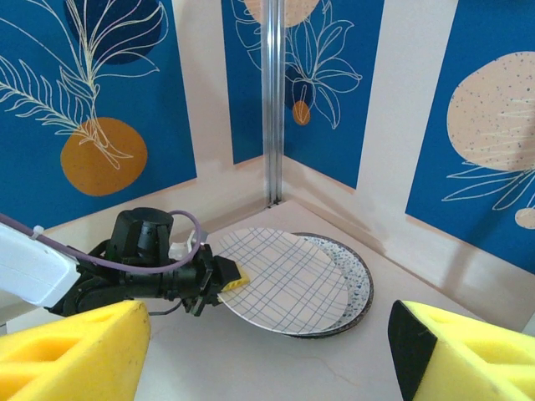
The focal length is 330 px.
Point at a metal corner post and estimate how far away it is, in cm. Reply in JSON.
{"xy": [273, 32], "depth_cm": 75.3}
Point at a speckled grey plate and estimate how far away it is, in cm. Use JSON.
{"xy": [355, 271], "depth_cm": 65.2}
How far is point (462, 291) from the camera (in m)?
0.62
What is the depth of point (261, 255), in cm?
62.2
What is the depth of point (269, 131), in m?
0.88
